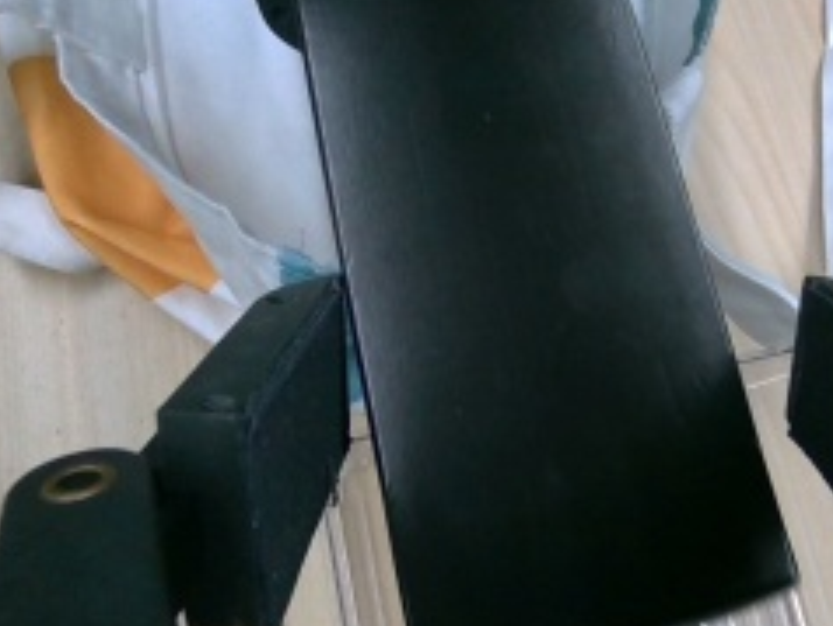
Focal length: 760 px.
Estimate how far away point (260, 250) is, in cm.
16.9
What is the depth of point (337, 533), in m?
0.244
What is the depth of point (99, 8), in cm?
23.1
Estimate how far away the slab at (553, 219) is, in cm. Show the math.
Actual span ≈ 4.7 cm
Endpoints: (346, 268), (683, 189)
Span in pixels = √((683 - 346)² + (268 - 189)²) = 346 px
Distance from the camera = focal length × actual span / span in pixels = 760 × 4.7 / 346 = 10.3 cm
